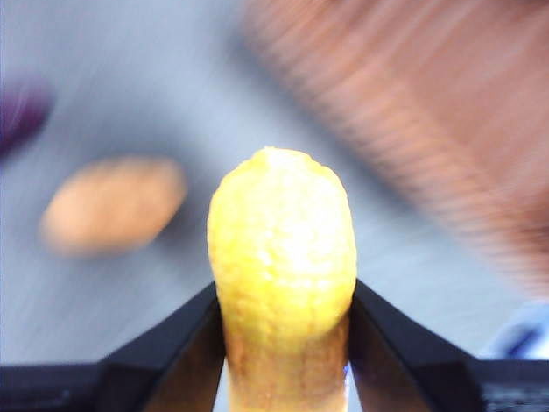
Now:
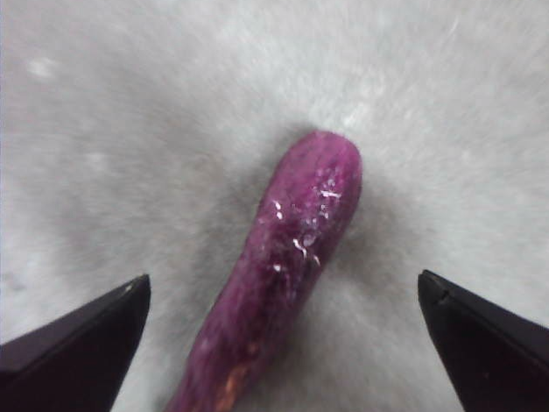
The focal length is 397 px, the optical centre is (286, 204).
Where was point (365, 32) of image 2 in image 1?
[99, 44]
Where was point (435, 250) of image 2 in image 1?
[85, 164]
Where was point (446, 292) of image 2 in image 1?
on the gripper
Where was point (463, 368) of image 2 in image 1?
on the gripper
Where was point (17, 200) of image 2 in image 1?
out of view
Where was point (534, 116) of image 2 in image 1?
[167, 114]
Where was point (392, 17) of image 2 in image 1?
[118, 42]
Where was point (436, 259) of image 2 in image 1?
[83, 168]
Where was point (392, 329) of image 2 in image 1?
[41, 198]
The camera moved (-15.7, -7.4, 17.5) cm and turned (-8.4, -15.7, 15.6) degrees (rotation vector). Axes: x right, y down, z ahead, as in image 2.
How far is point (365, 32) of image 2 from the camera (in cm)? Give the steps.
Same point in image 1: (99, 44)
Lens distortion: small
Without the rotation = (99, 44) rotated by (8.4, 15.7, -15.6) degrees = (170, 34)
Parallax in x = 170 − 365 = -195 px
Pixels from centre = 170 − 286 = -116 px
Depth = (focal length × move right − pixels from centre × move ahead) ÷ parallax = (397 × (-15.7) − (-116) × 17.5) ÷ (-195) = (-6232.9 − (-2030)) ÷ (-195) = -4202.9 ÷ (-195) = 21.6 cm
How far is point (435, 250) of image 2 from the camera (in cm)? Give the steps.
Same point in image 1: (85, 164)
Lens distortion: small
Without the rotation = (85, 164) rotated by (8.4, 15.7, -15.6) degrees = (194, 149)
Parallax in x = 194 − 435 = -241 px
Pixels from centre = 194 − 286 = -92 px
Depth = (focal length × move right − pixels from centre × move ahead) ÷ parallax = (397 × (-15.7) − (-92) × 17.5) ÷ (-241) = (-6232.9 − (-1610)) ÷ (-241) = -4622.9 ÷ (-241) = 19.2 cm
